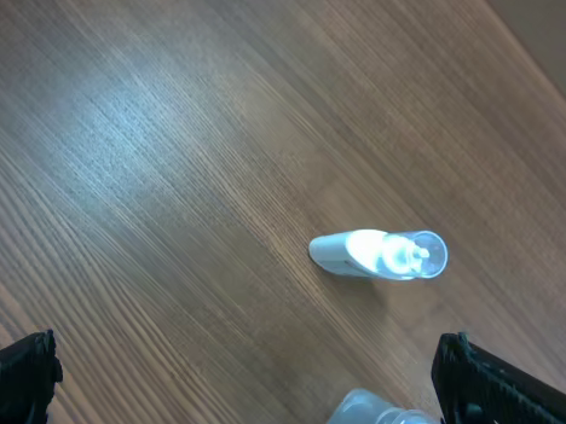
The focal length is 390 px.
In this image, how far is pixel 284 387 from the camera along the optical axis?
0.36 m

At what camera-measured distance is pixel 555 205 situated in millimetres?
465

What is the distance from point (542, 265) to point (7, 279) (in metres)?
0.53

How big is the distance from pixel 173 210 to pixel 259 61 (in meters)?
0.17

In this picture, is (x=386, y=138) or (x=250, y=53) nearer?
(x=250, y=53)

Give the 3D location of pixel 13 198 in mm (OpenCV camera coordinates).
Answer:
(-232, -12, 318)

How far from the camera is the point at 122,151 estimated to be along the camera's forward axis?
0.35 metres

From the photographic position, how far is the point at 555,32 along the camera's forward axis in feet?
1.64

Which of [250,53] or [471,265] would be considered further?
[471,265]

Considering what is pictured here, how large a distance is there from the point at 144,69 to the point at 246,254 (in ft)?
0.66

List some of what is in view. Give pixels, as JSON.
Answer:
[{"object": "small clear bottle", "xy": [380, 254]}]

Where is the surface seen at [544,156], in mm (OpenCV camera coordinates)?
(296, -63, 471)

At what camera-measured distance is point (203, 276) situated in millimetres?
352

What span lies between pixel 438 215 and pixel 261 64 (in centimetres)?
24.0

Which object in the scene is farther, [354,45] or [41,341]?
[354,45]

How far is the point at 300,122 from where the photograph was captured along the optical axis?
0.40m

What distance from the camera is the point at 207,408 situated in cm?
33.8

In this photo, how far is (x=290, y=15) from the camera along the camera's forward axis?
1.349ft
